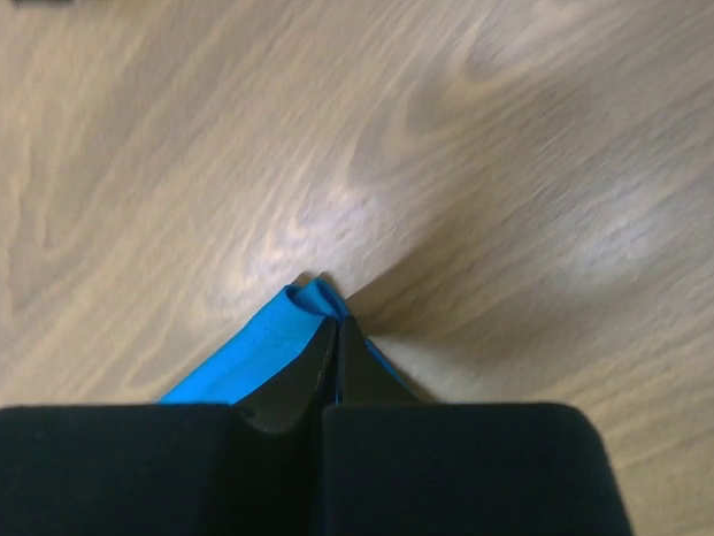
From this vantage point, how far off is the teal hem near (255, 346)? Answer in a sentence.
As far as I can tell, the teal hem near (255, 346) is 164 mm from the camera.

How distant is the spot at (274, 416) from the teal hem near (255, 346)? Answer in a sentence.
The Euclidean distance from the teal hem near (255, 346) to the spot at (274, 416) measures 93 mm.

Looking at this photo, what's the depth of the spot at (365, 277)? Answer in a sentence.
The distance between the lens and the spot at (365, 277) is 147 mm.

Tell me the distance between the camera and the spot at (2, 190). Answer in a sentence.
The camera is separated from the spot at (2, 190) by 178 mm.

Which one is more distant from the lens: the spot at (448, 250) or the spot at (90, 253)? Answer in a sentence.
When the spot at (448, 250) and the spot at (90, 253) are compared by camera distance, the farther is the spot at (90, 253).

Tell me the distance between the camera and the spot at (146, 313). Answer in a sentence.
The camera sees the spot at (146, 313) at a depth of 177 mm.

